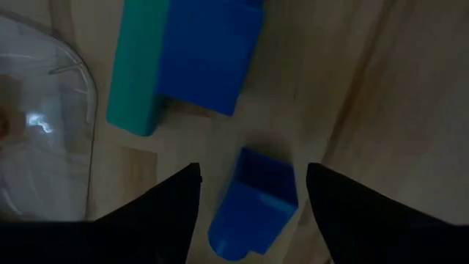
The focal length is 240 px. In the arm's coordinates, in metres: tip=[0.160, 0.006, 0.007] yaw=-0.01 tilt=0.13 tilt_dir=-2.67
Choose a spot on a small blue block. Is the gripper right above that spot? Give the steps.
Small blue block: at (252, 205)
Spot straight below the gripper: (258, 175)
Gap right in the picture ≈ -0.002 m
Gap up in the picture ≈ -0.007 m
Picture right, in the arm's axes = (cos(yaw), sin(yaw)) = (cos(-0.01), sin(-0.01)) = (1.000, -0.010)
Picture up, in the arm's axes = (-sin(yaw), cos(yaw)) = (0.010, 1.000)
Move = gap right × picture right + gap up × picture up = -0.002 × (1.000, -0.010) + (-0.007) × (0.010, 1.000) = (-0.002, -0.007) m
Goal = tip + move = (0.160, 0.006) + (-0.002, -0.007) = (0.158, -0.001) m
Length of the move = √((-0.002)² + (-0.007)²) = 0.007 m
Lined up (within 0.02 m)? 0.007 < 0.02, so yes
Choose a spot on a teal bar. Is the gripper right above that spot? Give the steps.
Teal bar: at (135, 73)
Spot straight below the gripper: (258, 175)
Gap right in the picture ≈ -0.050 m
Gap up in the picture ≈ 0.045 m
Picture right, in the arm's axes = (cos(yaw), sin(yaw)) = (cos(-0.01), sin(-0.01)) = (1.000, -0.010)
Picture up, in the arm's axes = (-sin(yaw), cos(yaw)) = (0.010, 1.000)
Move = gap right × picture right + gap up × picture up = -0.050 × (1.000, -0.010) + 0.045 × (0.010, 1.000) = (-0.050, 0.045) m
Goal = tip + move = (0.160, 0.006) + (-0.050, 0.045) = (0.110, 0.051) m
Length of the move = √((-0.050)² + 0.045²) = 0.067 m
Lined up (within 0.02 m)? 0.067 ≥ 0.02, so no
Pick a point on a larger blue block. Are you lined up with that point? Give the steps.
Larger blue block: at (209, 54)
Spot straight below the gripper: (258, 175)
Gap right in the picture ≈ -0.017 m
Gap up in the picture ≈ 0.055 m
Picture right, in the arm's axes = (cos(yaw), sin(yaw)) = (cos(-0.01), sin(-0.01)) = (1.000, -0.010)
Picture up, in the arm's axes = (-sin(yaw), cos(yaw)) = (0.010, 1.000)
Move = gap right × picture right + gap up × picture up = -0.017 × (1.000, -0.010) + 0.055 × (0.010, 1.000) = (-0.016, 0.055) m
Goal = tip + move = (0.160, 0.006) + (-0.016, 0.055) = (0.144, 0.061) m
Length of the move = √((-0.016)² + 0.055²) = 0.057 m
Lined up (within 0.02 m)? 0.057 ≥ 0.02, so no
